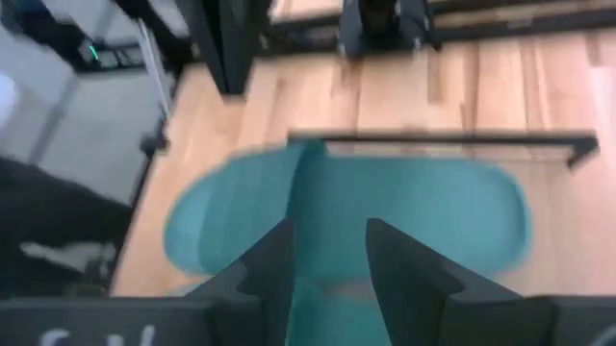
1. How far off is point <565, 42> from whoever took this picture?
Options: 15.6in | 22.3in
15.6in
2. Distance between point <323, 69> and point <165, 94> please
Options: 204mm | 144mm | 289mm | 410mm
289mm
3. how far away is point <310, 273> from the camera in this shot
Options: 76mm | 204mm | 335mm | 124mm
204mm
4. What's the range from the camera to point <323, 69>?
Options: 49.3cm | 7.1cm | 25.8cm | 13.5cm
49.3cm
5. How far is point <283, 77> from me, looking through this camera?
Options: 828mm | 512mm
512mm
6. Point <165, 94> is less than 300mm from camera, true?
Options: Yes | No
No
